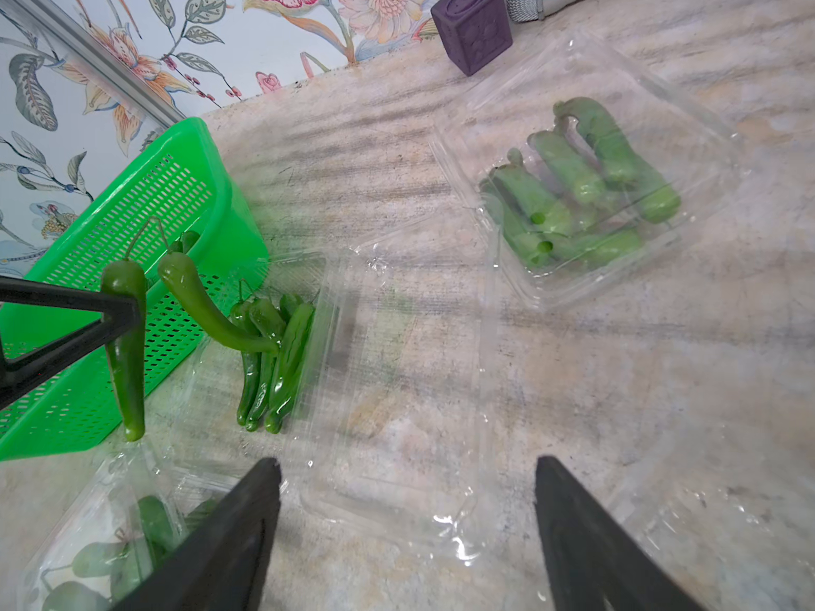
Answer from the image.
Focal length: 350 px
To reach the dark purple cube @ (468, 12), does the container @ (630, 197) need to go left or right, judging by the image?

left

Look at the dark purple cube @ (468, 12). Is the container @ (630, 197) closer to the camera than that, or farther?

closer

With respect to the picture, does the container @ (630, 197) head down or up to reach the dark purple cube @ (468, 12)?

up

